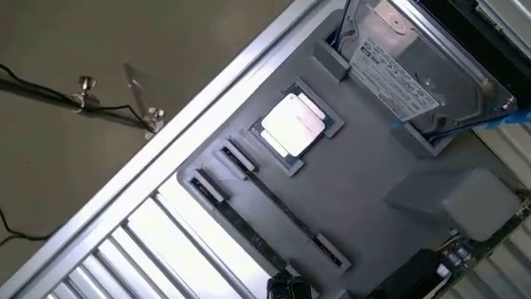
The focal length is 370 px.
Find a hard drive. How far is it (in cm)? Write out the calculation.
Position in the image: (398, 50)
Endpoints: (348, 7), (473, 124)
Size in pixels = sqrt((473 - 348)**2 + (124 - 7)**2) = 171 px
True size ~ 9.9 cm
Depth = focal length * true size / size in pixels = 370 * 9.9 / 171 = 21.4 cm
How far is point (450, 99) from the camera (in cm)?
20.2
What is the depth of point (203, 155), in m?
0.329
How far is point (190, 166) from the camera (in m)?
0.330
